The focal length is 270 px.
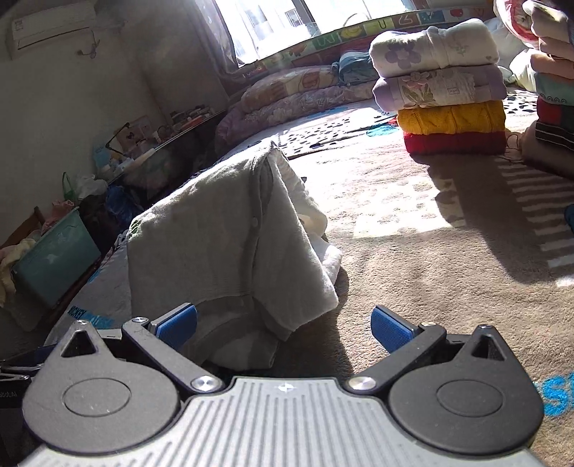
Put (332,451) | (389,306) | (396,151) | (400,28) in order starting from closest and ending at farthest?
(332,451), (389,306), (396,151), (400,28)

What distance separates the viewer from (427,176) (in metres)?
0.364

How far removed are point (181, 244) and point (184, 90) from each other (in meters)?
2.191

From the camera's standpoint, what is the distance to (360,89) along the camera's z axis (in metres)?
1.064

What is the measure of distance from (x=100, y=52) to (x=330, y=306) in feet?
8.838

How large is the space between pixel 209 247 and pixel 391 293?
179 mm

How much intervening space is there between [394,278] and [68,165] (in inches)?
80.36

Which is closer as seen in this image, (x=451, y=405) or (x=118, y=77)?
(x=451, y=405)

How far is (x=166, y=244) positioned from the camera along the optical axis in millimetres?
259

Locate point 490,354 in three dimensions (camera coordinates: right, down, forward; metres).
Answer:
(0.071, 0.038, 0.065)

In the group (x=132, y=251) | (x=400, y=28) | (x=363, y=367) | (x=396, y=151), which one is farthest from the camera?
(x=400, y=28)

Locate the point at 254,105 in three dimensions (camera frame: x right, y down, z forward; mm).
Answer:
(-172, -800, 1408)

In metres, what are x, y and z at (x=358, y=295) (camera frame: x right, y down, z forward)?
(0.073, 0.052, 0.254)

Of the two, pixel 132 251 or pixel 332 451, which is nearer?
pixel 332 451

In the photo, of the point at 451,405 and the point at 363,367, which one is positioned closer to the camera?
the point at 451,405

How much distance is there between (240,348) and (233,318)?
30mm

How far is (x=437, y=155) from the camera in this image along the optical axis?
0.398 meters

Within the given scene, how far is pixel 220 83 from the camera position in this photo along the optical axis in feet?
5.753

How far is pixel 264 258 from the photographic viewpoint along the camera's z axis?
0.229 metres

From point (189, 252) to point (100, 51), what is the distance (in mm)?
2576

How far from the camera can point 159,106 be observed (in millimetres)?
2035

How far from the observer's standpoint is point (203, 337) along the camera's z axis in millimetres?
245

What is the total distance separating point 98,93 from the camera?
1.520 meters
